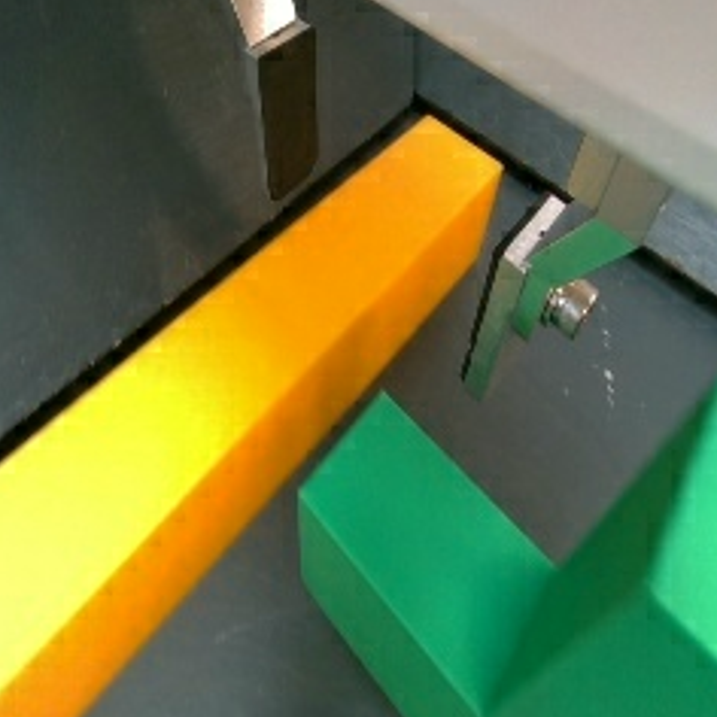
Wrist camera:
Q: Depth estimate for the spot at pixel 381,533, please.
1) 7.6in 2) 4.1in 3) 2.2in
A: 2
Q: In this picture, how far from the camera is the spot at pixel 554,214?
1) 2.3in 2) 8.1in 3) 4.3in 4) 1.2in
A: 3
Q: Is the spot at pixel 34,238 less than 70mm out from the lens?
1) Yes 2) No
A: 2
